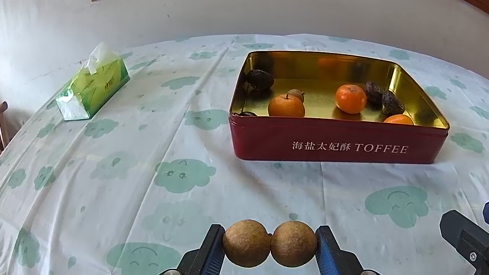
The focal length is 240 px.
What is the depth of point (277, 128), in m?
0.21
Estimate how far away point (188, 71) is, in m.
0.40
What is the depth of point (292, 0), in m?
0.56
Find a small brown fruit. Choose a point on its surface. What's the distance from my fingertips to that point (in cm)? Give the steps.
Where the fingertips would meet: pixel (268, 230), depth ≈ 13.1 cm
Small brown fruit: pixel (245, 239), depth ≈ 10.4 cm
Forward = object depth - fingertip depth = 10.4 - 13.1 = -2.7 cm
Right of the fingertips ≈ -1.1 cm
Down from the fingertips ≈ -0.3 cm
Straight-line distance = sqrt(forward^2 + right^2 + down^2) = sqrt((-2.7)^2 + (-1.1)^2 + (-0.3)^2) = 2.9 cm
